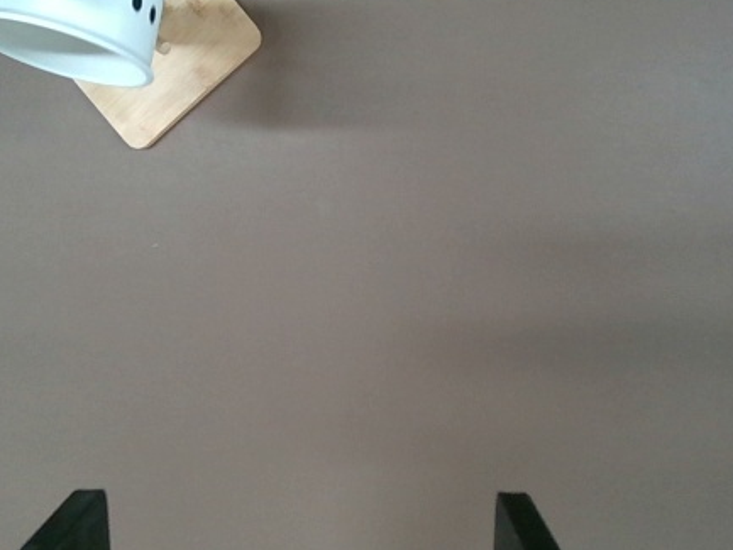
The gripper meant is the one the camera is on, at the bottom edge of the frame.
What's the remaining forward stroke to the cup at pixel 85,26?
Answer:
17.0cm
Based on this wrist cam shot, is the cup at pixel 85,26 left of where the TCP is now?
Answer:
yes
